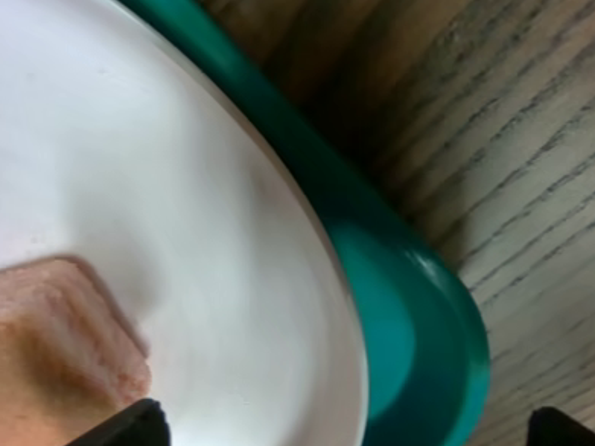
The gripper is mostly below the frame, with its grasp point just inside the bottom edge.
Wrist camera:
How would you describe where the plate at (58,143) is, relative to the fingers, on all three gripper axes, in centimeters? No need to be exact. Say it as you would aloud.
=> Left by six centimetres; up by five centimetres; forward by two centimetres
